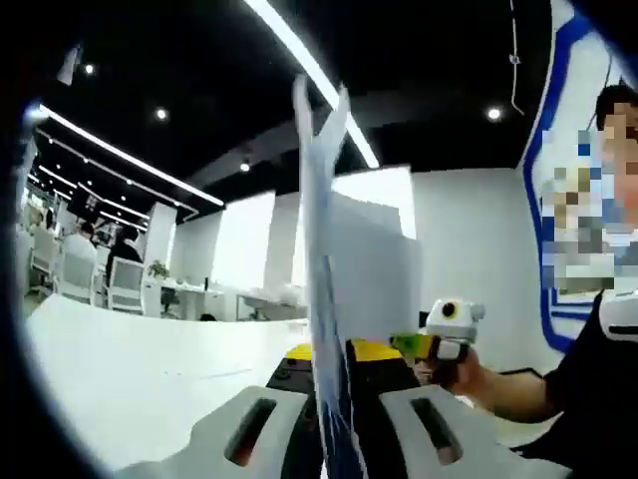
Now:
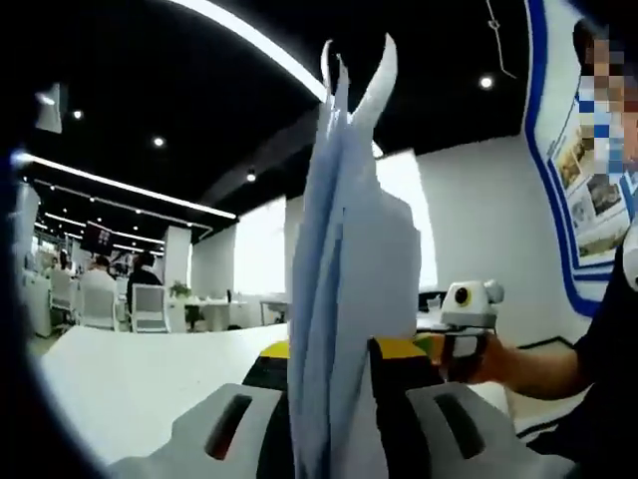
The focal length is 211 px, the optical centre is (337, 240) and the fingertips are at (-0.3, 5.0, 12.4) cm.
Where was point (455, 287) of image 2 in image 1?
[441, 303]
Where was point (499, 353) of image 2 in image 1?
[476, 370]
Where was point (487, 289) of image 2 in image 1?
[471, 308]
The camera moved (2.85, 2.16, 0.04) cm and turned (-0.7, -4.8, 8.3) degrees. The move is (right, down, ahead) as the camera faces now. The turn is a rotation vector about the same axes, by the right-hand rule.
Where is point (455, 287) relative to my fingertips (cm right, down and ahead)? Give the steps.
Match in image 1: (441, 303)
Lens distortion: too large to triangulate
Depth ≈ 26.7 cm
Right of the camera ≈ 17.2 cm
Down from the camera ≈ 6.9 cm
Offset = (right, down, depth) - fingertips = (17.2, 6.9, 26.7) - (-0.3, 5.0, 12.4) = (17.5, 1.9, 14.3) cm
Between the fingers? no
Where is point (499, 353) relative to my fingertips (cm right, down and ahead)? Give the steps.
Match in image 1: (476, 370)
Lens distortion: too large to triangulate
Depth ≈ 19.8 cm
Right of the camera ≈ 23.2 cm
Down from the camera ≈ 16.2 cm
Offset = (right, down, depth) - fingertips = (23.2, 16.2, 19.8) - (-0.3, 5.0, 12.4) = (23.5, 11.2, 7.4) cm
Between the fingers? no
